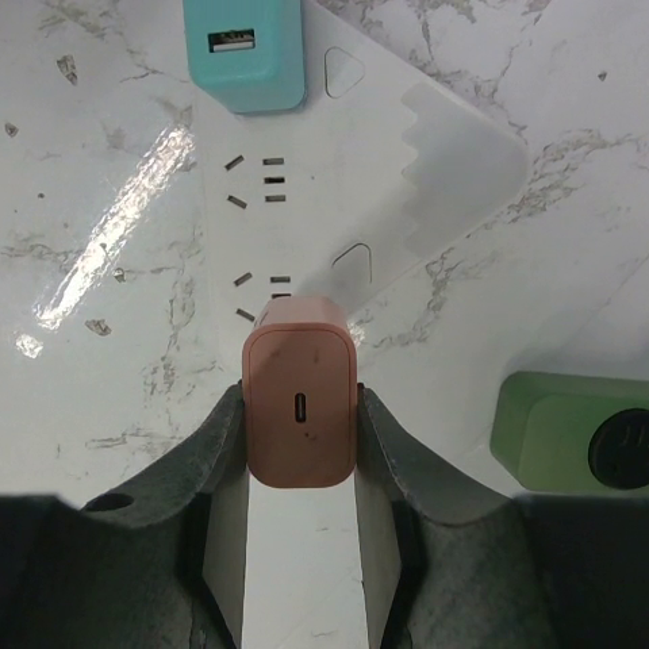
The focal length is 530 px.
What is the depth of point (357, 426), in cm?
12.4
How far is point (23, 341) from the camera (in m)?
0.229
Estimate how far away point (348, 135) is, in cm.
17.9
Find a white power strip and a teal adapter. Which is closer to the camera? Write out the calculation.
White power strip: at (333, 195), depth ≈ 18.5 cm
Teal adapter: at (246, 47), depth ≈ 13.6 cm
Depths: 13.6 < 18.5
Closer to the camera: teal adapter
